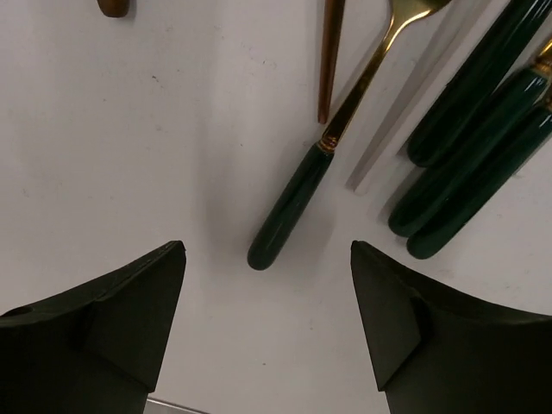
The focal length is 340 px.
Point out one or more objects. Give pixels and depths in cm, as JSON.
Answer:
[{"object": "green-handled gold fork", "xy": [293, 203], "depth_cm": 15.9}]

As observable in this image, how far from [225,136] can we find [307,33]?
0.180 feet

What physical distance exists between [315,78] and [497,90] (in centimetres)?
6.6

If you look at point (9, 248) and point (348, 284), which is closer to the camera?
point (348, 284)

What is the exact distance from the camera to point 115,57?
135mm

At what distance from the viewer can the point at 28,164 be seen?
0.586 feet

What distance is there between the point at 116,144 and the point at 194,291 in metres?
0.110

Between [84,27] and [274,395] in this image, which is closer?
[84,27]

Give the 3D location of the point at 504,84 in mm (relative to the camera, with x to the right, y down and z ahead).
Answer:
(80, -45, 119)

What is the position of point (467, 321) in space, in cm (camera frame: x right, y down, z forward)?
(3.4, 2.0, 6.1)

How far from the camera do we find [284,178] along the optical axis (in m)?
0.160

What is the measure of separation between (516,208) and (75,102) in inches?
8.10

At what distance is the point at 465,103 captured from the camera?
12.0 centimetres

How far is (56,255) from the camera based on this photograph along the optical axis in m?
0.226

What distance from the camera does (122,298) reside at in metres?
0.093

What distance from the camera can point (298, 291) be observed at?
21.0cm

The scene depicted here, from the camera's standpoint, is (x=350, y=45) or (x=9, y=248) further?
(x=9, y=248)

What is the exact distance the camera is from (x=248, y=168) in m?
0.159
